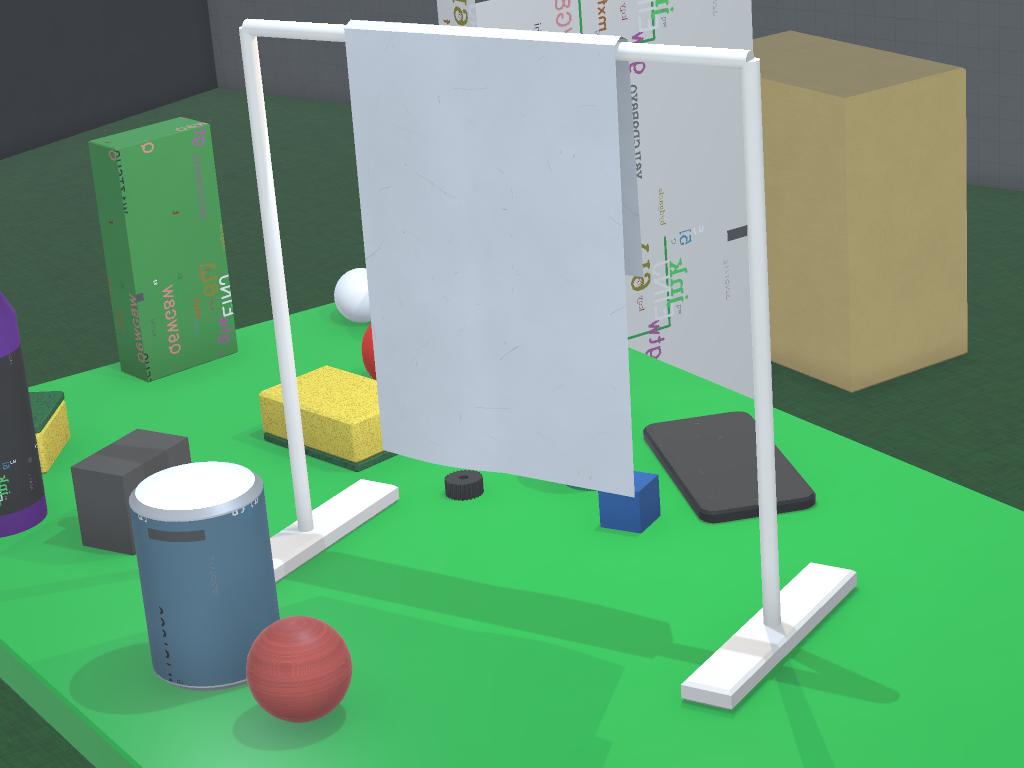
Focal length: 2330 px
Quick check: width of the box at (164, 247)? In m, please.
0.1 m.
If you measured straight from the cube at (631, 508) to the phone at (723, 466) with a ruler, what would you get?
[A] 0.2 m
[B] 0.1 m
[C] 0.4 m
[B] 0.1 m
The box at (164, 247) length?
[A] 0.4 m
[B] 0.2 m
[B] 0.2 m
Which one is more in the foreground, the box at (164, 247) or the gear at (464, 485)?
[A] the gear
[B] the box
[A] the gear
